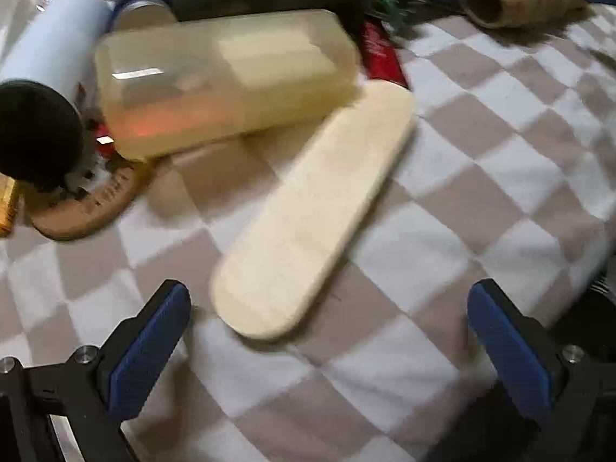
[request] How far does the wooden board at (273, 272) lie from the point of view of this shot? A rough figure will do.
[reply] 11 centimetres
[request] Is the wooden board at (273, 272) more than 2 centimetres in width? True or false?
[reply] true
